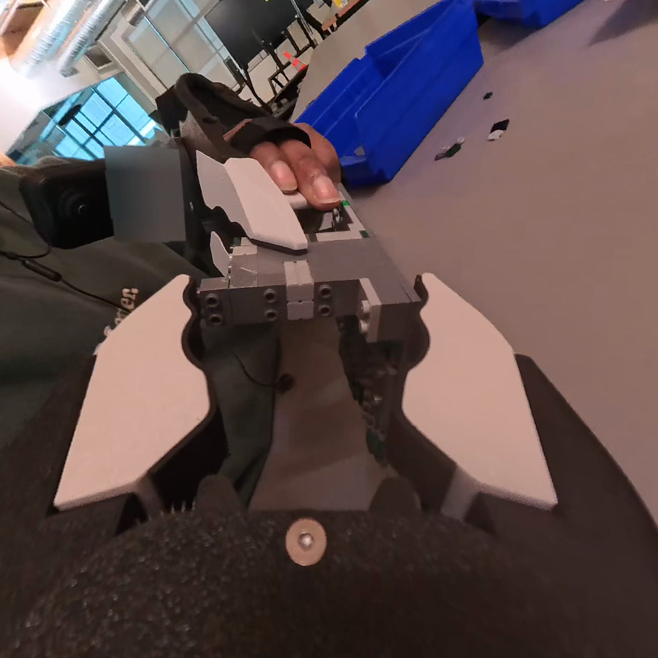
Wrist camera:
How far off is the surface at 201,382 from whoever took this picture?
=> 3.1 inches
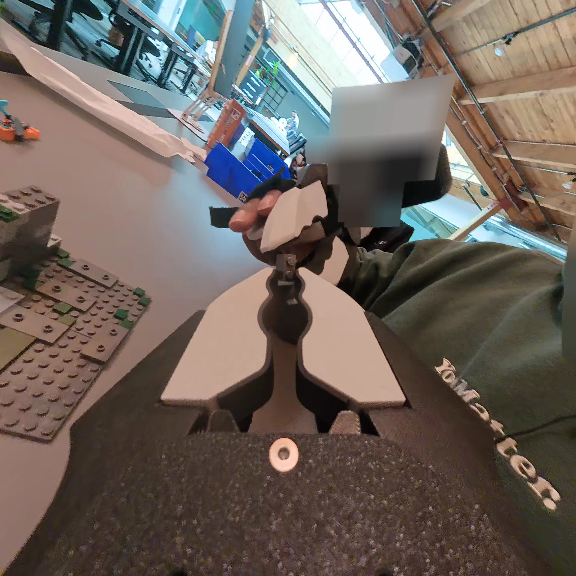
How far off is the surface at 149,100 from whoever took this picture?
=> 33.6 inches
